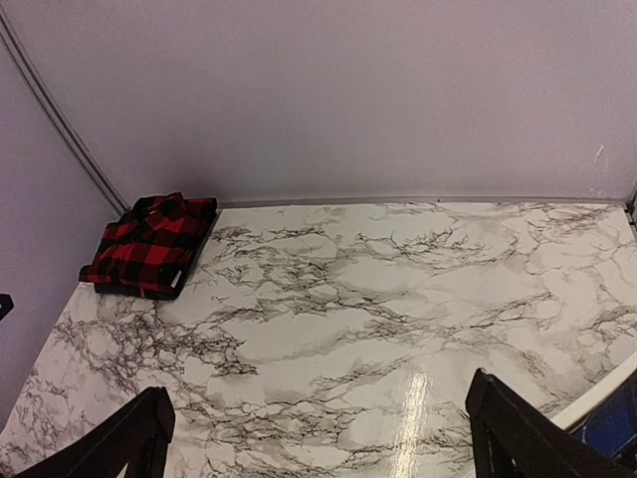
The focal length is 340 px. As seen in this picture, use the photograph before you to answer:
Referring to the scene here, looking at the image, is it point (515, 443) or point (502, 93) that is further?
point (502, 93)

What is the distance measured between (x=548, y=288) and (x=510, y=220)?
0.134m

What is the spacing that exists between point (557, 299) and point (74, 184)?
1029mm

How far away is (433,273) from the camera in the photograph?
0.455 metres

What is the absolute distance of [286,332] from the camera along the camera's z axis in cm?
45.9

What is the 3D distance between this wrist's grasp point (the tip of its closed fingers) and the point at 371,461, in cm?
29.7

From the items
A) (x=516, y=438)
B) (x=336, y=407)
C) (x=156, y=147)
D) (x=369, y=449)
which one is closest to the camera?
(x=516, y=438)

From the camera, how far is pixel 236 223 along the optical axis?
656 millimetres

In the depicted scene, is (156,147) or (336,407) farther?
(156,147)

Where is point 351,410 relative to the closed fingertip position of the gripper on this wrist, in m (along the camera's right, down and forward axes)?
(0.047, 0.149, 0.266)

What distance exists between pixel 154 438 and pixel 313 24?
1.555ft

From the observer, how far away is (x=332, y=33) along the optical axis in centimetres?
40.7

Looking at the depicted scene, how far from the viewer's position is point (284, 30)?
420mm

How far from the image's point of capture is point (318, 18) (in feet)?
1.296

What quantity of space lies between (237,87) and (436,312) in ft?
1.471

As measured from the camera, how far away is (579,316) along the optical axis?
1.102 feet

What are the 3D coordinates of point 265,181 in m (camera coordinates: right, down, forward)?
(-0.087, -0.105, 0.654)

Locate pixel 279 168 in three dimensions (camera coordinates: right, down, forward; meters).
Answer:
(-0.057, -0.123, 0.619)

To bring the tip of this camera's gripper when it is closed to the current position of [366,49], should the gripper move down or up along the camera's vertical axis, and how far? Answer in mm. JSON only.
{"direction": "up", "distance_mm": 303}

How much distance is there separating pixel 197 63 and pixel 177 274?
359 millimetres

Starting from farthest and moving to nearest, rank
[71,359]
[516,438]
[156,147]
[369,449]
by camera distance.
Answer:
[156,147] → [71,359] → [369,449] → [516,438]

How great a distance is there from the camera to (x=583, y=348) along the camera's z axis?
0.308 meters

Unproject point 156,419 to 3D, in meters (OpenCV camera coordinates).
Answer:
(-0.044, 0.053, 0.082)

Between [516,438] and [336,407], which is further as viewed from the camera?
[336,407]

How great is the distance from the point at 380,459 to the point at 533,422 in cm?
31.7

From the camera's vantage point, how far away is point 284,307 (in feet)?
1.608

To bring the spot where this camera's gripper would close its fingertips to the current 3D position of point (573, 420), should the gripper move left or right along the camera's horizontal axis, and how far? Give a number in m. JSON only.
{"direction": "right", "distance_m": 0.165}
